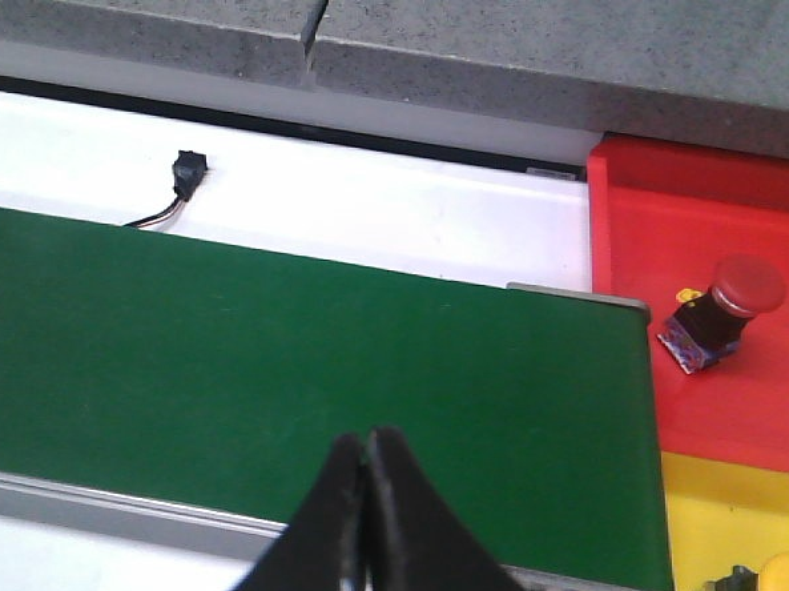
Q: If x were measured rightward from the left edge, which of the red button near (x=748, y=282) and the image centre would have the higher x, the centre or the object? Answer in JSON.
A: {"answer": "the object"}
Q: If this photo were cropped to just its left half, would most of the red button near (x=748, y=282) survive the crop? Answer in JSON.
A: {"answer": "no"}
Q: Working up from the photo's lower edge, would the red button near (x=748, y=282) be met sooner than the yellow button near (x=775, y=578)? Answer in JSON.
A: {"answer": "no"}
